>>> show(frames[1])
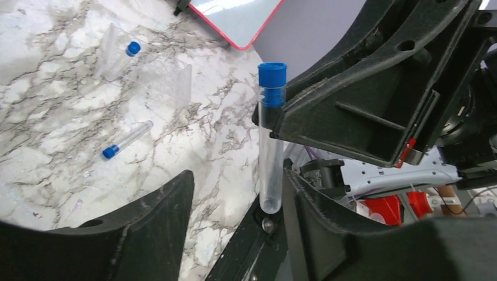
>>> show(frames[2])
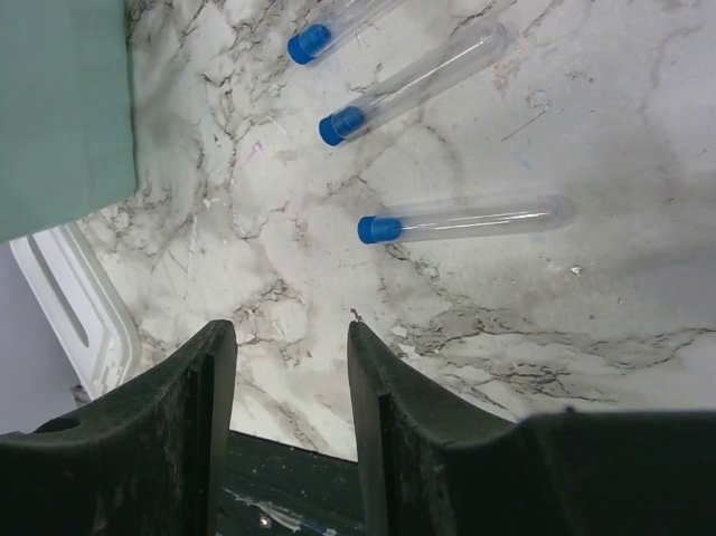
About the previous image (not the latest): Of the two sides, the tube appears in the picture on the left.
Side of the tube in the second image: right.
